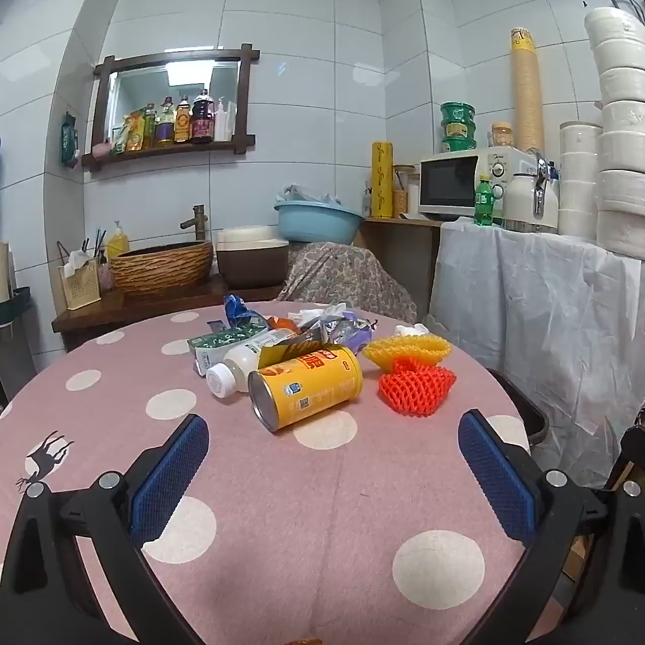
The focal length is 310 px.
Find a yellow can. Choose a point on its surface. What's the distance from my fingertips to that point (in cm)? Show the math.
Where the fingertips would meet: pixel (333, 406), depth ~ 13.1 cm
Yellow can: pixel (304, 394), depth ~ 30.7 cm
Forward = object depth - fingertip depth = 30.7 - 13.1 = 17.6 cm
Right of the fingertips ~ -2.9 cm
Down from the fingertips ~ 3.4 cm
Total distance = sqrt(forward**2 + right**2 + down**2) = sqrt(17.6**2 + (-2.9)**2 + 3.4**2) = 18.2 cm
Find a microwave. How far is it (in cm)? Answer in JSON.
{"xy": [464, 180], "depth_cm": 93.5}
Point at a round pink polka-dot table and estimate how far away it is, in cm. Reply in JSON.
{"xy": [281, 502], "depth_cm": 22.7}
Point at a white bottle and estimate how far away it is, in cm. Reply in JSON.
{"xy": [236, 368], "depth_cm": 36.2}
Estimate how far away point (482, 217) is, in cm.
81.3
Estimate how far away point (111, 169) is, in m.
0.953
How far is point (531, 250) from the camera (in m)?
0.660
